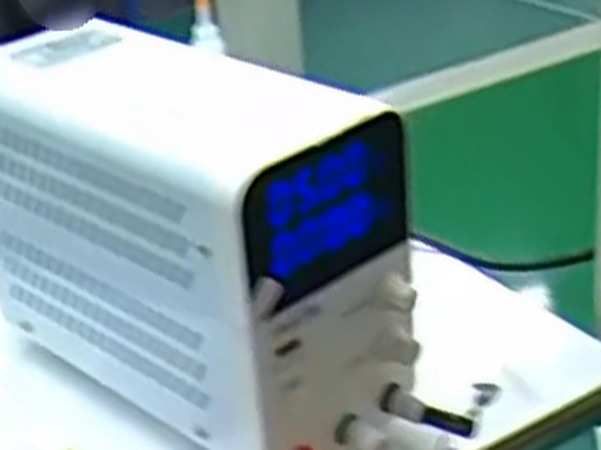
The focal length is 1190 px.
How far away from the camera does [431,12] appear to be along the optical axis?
4.125ft

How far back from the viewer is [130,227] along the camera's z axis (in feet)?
1.539

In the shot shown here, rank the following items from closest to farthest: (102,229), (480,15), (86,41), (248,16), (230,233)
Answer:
(230,233)
(102,229)
(86,41)
(248,16)
(480,15)

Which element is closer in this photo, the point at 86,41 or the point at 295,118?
the point at 295,118

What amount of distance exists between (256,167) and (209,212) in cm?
2.5

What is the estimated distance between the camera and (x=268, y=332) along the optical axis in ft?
1.428

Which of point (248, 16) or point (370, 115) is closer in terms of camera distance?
point (370, 115)

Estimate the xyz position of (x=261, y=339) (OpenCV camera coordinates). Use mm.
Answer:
(-14, 42, 434)

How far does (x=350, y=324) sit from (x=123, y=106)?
4.93 inches

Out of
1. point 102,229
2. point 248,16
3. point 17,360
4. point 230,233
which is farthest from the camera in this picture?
point 248,16

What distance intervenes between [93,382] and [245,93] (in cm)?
16.3

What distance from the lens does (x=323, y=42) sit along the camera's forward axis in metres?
1.425

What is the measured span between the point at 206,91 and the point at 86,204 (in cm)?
6.9

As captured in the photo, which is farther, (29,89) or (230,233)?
(29,89)

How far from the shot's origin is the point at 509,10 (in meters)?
1.153

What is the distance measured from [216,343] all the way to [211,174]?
7.3 cm

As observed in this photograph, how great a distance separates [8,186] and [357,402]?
182 millimetres

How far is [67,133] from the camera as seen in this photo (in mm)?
483

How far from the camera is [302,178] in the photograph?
0.427 m

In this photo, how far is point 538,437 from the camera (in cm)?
51.4

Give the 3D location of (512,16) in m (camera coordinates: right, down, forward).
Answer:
(0.206, -0.202, 1.156)

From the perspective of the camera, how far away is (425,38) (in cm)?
129.0

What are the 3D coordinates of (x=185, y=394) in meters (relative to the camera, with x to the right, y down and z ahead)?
(-0.047, 0.069, 0.485)
